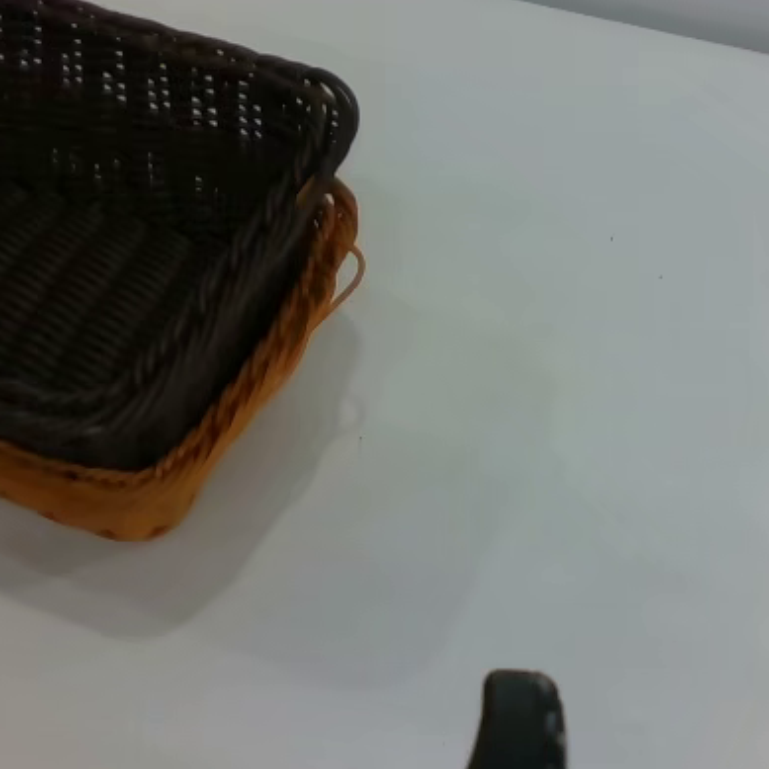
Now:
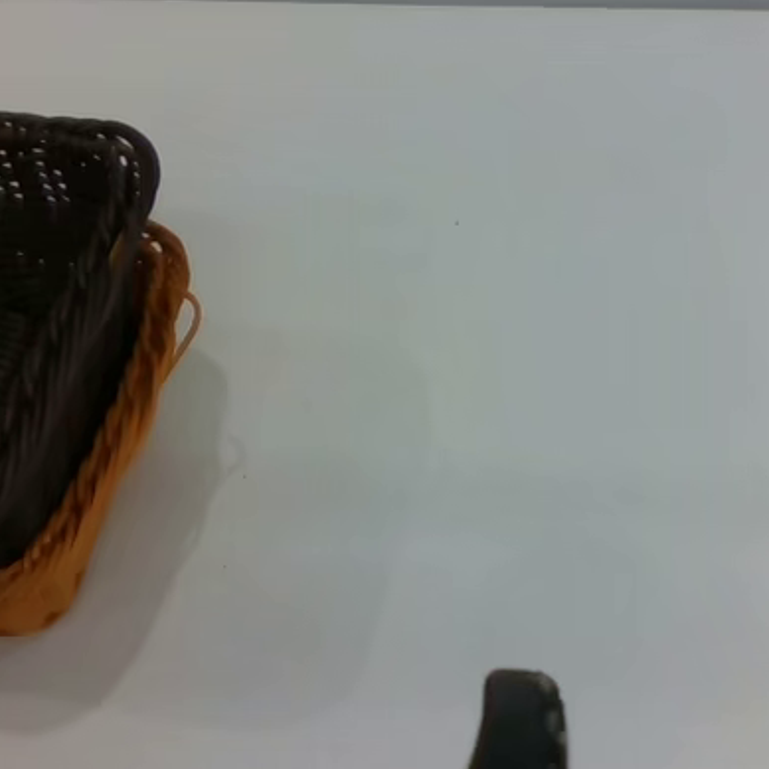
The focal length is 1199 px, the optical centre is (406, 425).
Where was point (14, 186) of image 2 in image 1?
[212, 113]
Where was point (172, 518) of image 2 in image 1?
[289, 463]
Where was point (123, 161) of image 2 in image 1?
[324, 109]
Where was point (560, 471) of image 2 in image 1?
[673, 501]
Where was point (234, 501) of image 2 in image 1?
[350, 459]
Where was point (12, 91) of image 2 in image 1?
[212, 25]
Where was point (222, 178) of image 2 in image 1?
[396, 149]
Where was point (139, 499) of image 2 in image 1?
[260, 437]
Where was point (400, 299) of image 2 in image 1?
[546, 301]
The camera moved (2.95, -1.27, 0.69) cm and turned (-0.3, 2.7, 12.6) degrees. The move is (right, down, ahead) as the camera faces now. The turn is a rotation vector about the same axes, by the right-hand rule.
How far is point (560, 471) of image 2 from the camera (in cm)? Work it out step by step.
Match in image 1: (673, 501)
Lens distortion: small
Corrected for the turn = (673, 501) rotated by (0.3, -2.7, -12.6) degrees = (624, 441)
Disparity in x = 624 - 560 = 64 px
Pixels from centre = 624 - 406 = 218 px
Depth = (focal length * move right - pixels from centre * move ahead) / disparity = (1199 * 2.95 - 218 * 0.69) / 64 = (3537.05 - 150.42) / 64 = 3386.63 / 64 = 52.9 cm
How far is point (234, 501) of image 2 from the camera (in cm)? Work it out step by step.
Match in image 1: (350, 459)
Lens distortion: small
Corrected for the turn = (350, 459) rotated by (0.3, -2.7, -12.6) degrees = (302, 470)
Disparity in x = 302 - 234 = 68 px
Pixels from centre = 302 - 406 = -104 px
Depth = (focal length * move right - pixels from centre * move ahead) / disparity = (1199 * 2.95 - (-104) * 0.69) / 68 = (3537.05 - (-71.76)) / 68 = 3608.81 / 68 = 53.1 cm
